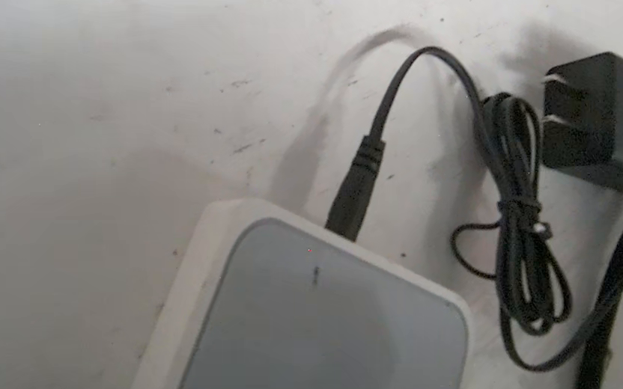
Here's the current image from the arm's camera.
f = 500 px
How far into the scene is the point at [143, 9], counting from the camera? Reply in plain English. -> The range from the camera to the point at [143, 9] is 113 mm.
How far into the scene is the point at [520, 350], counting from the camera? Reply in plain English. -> The range from the camera to the point at [520, 350] is 166 mm.
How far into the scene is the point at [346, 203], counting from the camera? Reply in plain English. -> The range from the camera to the point at [346, 203] is 122 mm.
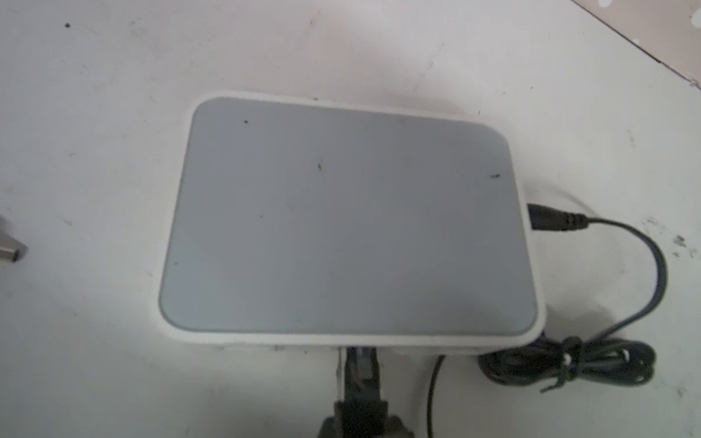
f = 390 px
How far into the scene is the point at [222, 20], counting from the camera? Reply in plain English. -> The range from the camera to the point at [222, 20] is 158 mm.
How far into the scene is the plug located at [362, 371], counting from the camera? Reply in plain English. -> The range from the camera to the plug located at [362, 371] is 101 mm.
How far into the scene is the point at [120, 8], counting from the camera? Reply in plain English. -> The range from the camera to the point at [120, 8] is 147 mm.
